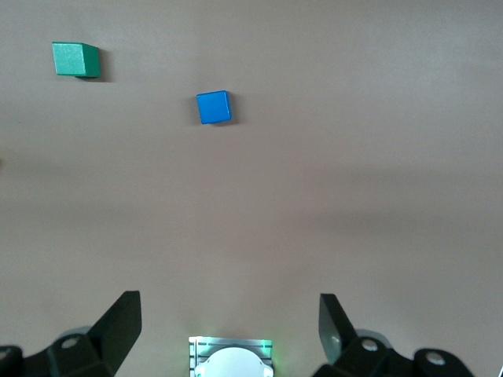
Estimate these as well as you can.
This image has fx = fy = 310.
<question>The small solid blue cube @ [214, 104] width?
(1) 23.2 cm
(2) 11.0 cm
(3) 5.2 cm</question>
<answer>(3)</answer>
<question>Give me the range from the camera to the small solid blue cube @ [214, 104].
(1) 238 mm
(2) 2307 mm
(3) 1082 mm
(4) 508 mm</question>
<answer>(4)</answer>
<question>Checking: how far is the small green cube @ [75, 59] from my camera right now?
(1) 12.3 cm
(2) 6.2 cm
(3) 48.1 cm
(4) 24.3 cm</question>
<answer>(3)</answer>
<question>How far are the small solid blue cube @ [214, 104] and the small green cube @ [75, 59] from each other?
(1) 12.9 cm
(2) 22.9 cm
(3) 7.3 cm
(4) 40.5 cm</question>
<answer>(2)</answer>
